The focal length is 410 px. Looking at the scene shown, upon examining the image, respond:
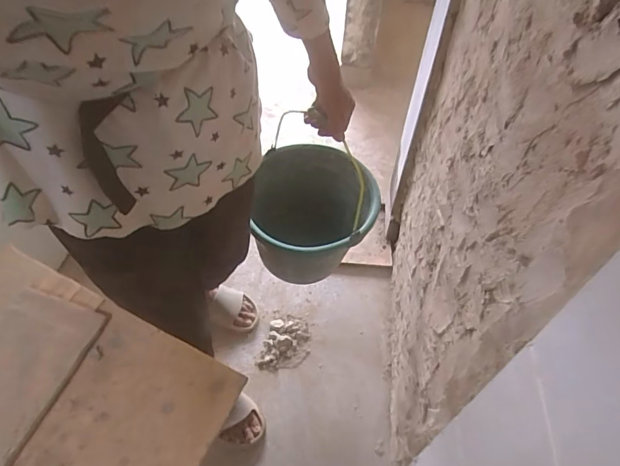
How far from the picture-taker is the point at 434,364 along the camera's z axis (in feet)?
2.150

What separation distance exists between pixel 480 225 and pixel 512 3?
0.934ft

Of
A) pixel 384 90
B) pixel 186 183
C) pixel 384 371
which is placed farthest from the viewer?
pixel 384 90

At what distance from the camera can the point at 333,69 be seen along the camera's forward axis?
0.628 metres

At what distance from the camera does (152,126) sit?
15.95 inches

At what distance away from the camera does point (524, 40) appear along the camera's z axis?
485mm

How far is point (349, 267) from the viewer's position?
1299 millimetres

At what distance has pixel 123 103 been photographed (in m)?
0.382

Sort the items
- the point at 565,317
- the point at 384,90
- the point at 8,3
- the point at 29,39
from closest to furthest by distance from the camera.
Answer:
1. the point at 8,3
2. the point at 29,39
3. the point at 565,317
4. the point at 384,90

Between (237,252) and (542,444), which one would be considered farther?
(237,252)

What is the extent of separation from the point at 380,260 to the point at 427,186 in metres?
0.449

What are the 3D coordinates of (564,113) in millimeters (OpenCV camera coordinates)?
(233, -108, 381)

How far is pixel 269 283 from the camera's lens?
125.0 cm

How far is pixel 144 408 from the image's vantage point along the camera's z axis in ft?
1.792

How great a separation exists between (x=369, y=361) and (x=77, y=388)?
74.3cm

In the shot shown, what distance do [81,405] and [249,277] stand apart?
2.378ft

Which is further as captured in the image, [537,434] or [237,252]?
[237,252]

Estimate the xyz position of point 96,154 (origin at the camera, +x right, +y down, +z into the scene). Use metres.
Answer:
(-0.206, -0.075, 0.395)

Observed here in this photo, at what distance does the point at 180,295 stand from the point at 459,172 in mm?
483

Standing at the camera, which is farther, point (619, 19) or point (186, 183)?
point (186, 183)

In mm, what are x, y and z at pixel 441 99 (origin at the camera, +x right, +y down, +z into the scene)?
(281, -283, 892)

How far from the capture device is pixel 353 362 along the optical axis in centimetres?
110.2

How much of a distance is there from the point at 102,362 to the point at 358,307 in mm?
777
